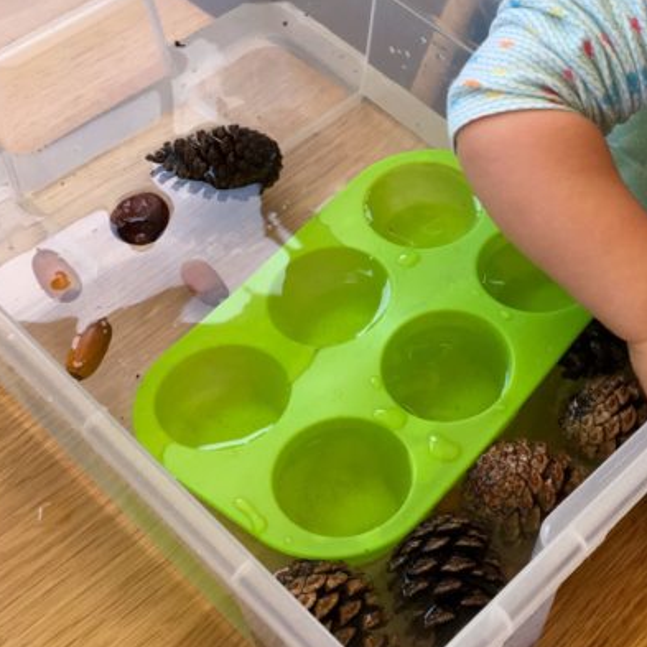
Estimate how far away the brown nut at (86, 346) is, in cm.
62.4
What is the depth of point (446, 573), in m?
0.50
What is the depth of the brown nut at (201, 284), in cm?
66.4
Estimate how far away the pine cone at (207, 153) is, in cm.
70.1
